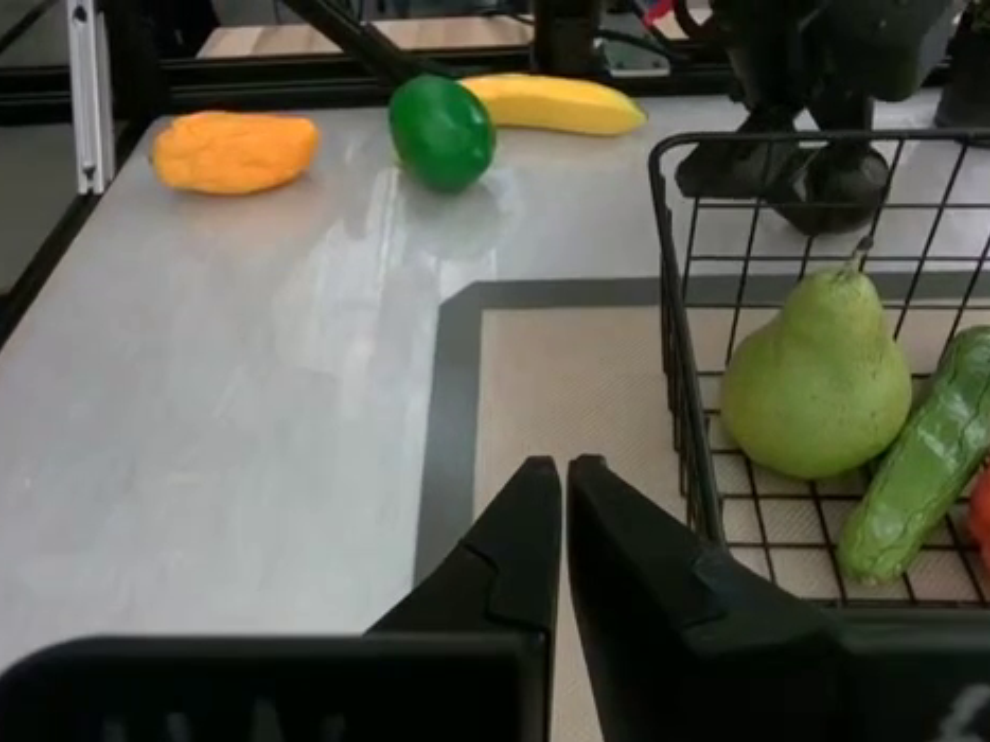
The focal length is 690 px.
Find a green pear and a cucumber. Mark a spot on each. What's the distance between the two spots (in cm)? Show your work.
Green pear: pixel (817, 393), depth ≈ 28.8 cm
Cucumber: pixel (948, 435), depth ≈ 29.9 cm
Gap across the image ≈ 6.6 cm
Depth gap = 29.9 − 28.8 = 1.1 cm
Straight-line distance = √(gap across the image² + depth gap²) = √(6.6² + 1.1²) = 6.7 cm
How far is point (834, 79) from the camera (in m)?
0.375
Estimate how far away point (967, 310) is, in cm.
39.8
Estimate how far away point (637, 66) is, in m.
0.569
